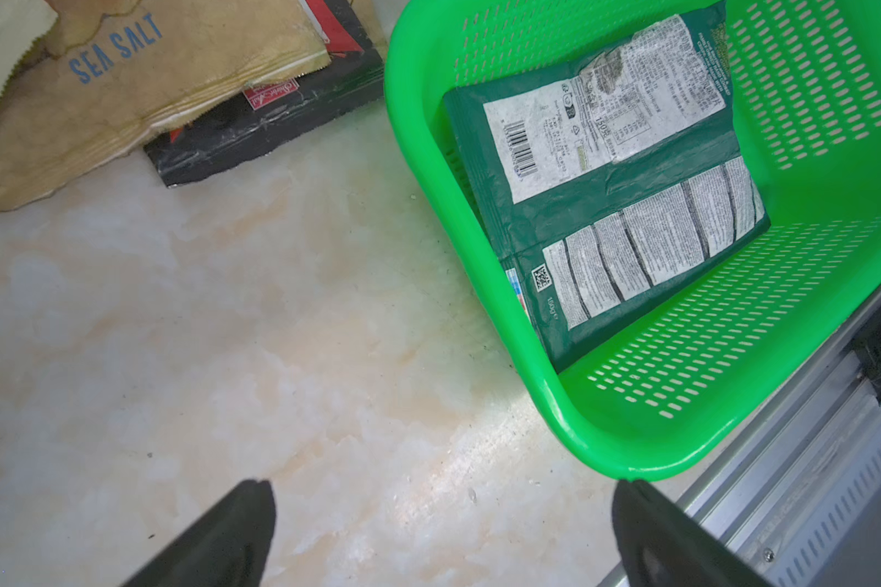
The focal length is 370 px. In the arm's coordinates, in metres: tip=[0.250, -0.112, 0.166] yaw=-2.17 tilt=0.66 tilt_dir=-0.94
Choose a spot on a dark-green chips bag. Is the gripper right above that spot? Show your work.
Dark-green chips bag: at (611, 172)
Going straight down, the gripper lands at: (373, 396)
Error right in the picture: about 0.156 m
Error up in the picture: about 0.142 m
Picture right, in the arm's axes = (cos(yaw), sin(yaw)) = (cos(-2.17), sin(-2.17)) = (-0.564, -0.826)
Picture up, in the arm's axes = (-sin(yaw), cos(yaw)) = (0.826, -0.564)
Move = error right * picture right + error up * picture up = 0.156 * (-0.564, -0.826) + 0.142 * (0.826, -0.564) = (0.029, -0.209) m
Goal = tip + move = (0.250, -0.112) + (0.029, -0.209) = (0.279, -0.321) m
Length of the move = sqrt(0.029^2 + (-0.209)^2) = 0.211 m
Lined up (within 0.02 m)? 0.211 >= 0.02, so no
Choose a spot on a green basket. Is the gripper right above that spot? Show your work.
Green basket: at (406, 104)
Going straight down, the gripper lands at: (373, 396)
Error right in the picture: about 0.003 m
Error up in the picture: about 0.135 m
Picture right, in the arm's axes = (cos(yaw), sin(yaw)) = (cos(-2.17), sin(-2.17)) = (-0.564, -0.826)
Picture up, in the arm's axes = (-sin(yaw), cos(yaw)) = (0.826, -0.564)
Move = error right * picture right + error up * picture up = 0.003 * (-0.564, -0.826) + 0.135 * (0.826, -0.564) = (0.110, -0.079) m
Goal = tip + move = (0.250, -0.112) + (0.110, -0.079) = (0.360, -0.191) m
Length of the move = sqrt(0.110^2 + (-0.079)^2) = 0.135 m
Lined up (within 0.02 m)? 0.135 >= 0.02, so no
